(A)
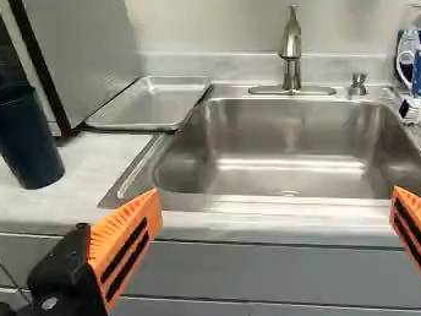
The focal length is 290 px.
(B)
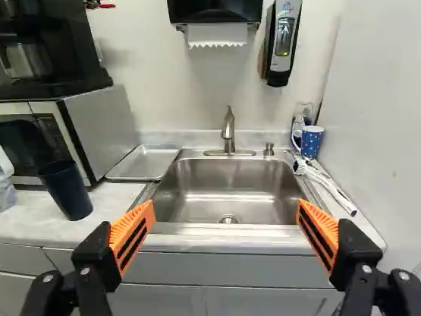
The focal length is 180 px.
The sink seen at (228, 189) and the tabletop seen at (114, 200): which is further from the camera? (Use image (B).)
the sink
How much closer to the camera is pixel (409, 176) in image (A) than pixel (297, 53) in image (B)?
21.3 centimetres
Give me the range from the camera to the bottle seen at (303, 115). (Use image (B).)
around 82.9 centimetres
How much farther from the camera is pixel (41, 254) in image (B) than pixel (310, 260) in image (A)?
7.2 centimetres
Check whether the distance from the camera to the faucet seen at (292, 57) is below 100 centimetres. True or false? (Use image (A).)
true
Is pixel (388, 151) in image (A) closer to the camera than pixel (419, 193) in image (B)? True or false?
false
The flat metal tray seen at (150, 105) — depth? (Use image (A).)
around 83.8 centimetres
